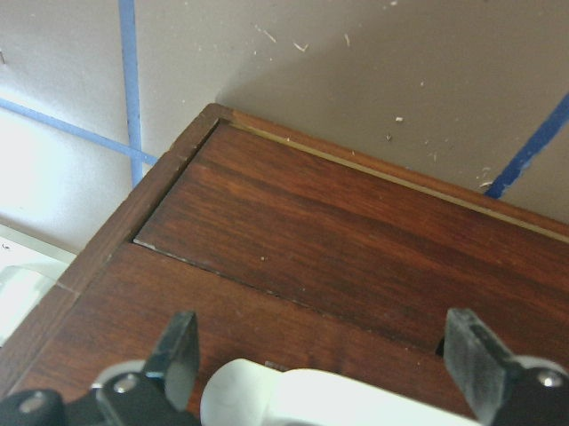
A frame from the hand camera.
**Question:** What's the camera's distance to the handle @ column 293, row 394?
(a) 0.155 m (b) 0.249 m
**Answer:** (a)

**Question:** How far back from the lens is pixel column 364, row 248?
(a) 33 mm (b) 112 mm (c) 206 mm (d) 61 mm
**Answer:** (c)

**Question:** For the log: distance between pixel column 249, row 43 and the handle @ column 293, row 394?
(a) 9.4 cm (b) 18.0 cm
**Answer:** (b)

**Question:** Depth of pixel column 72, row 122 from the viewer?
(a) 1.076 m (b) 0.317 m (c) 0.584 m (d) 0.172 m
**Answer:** (b)

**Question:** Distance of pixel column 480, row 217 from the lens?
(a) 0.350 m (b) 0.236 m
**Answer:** (b)

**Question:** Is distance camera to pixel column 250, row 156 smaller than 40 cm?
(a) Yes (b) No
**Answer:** (a)

